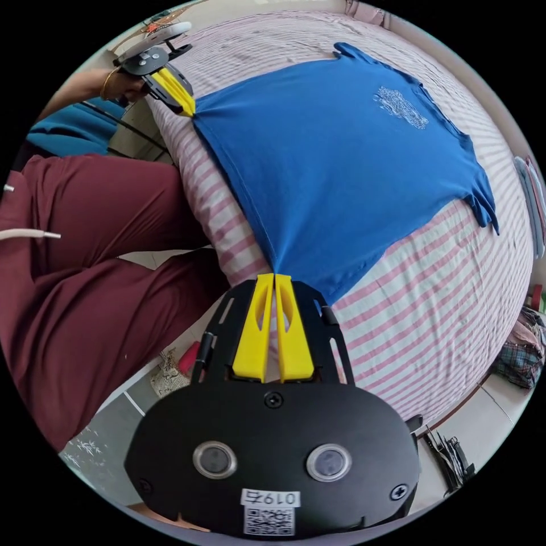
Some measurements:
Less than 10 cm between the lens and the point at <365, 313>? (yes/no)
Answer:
no
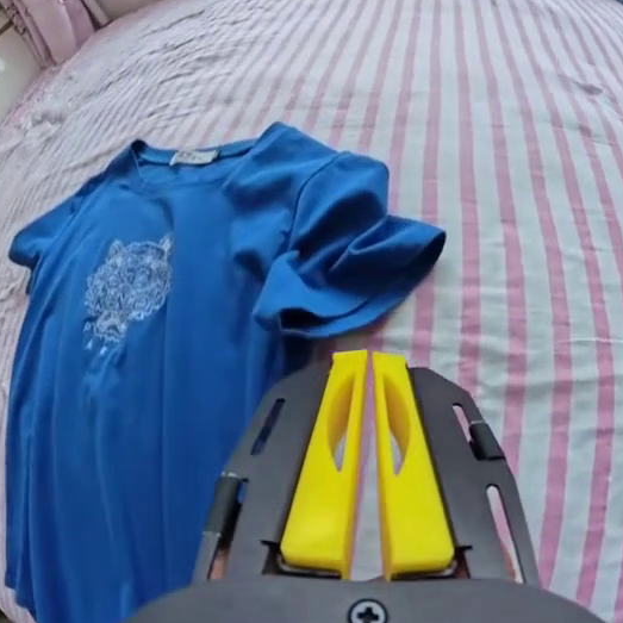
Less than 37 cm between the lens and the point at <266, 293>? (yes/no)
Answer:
yes
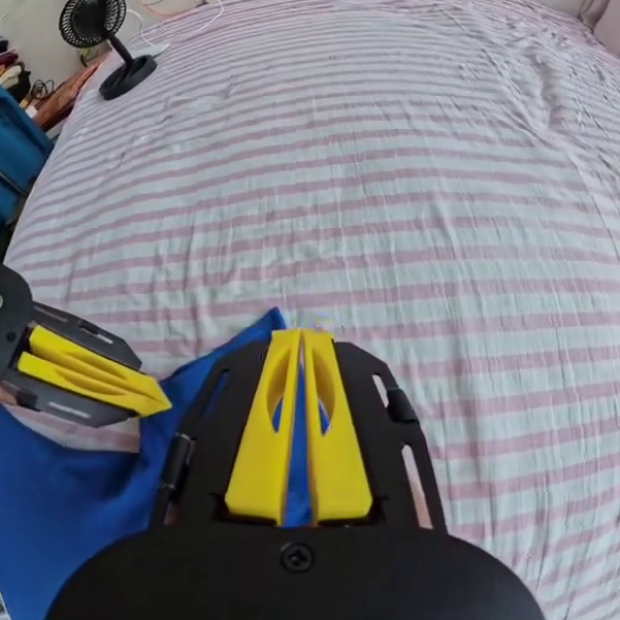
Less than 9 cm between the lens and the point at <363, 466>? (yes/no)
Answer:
yes
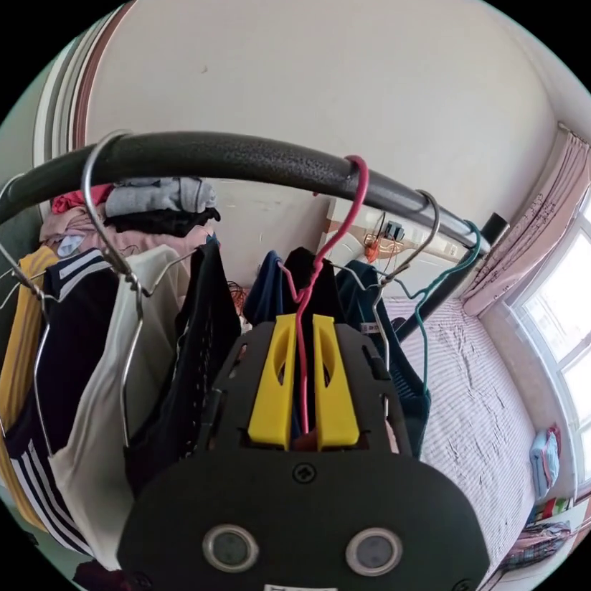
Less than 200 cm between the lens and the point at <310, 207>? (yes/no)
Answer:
yes
